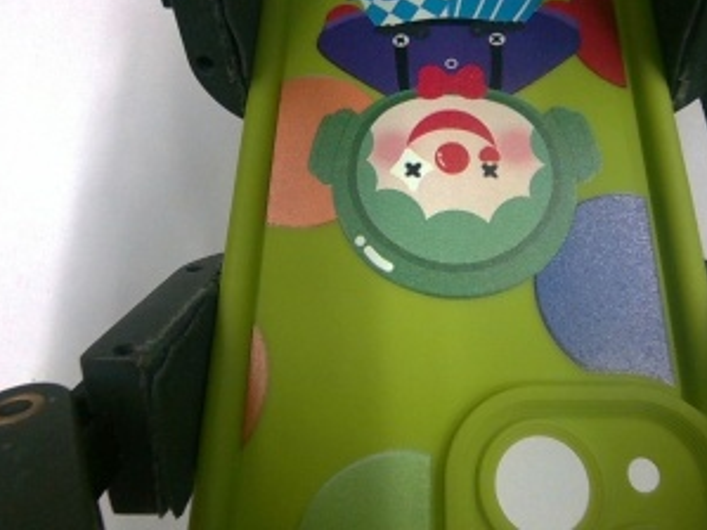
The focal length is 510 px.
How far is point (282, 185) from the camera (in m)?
0.080
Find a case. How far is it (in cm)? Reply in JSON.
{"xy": [459, 318], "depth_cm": 7.5}
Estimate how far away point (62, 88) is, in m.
0.210
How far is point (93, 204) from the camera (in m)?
0.193
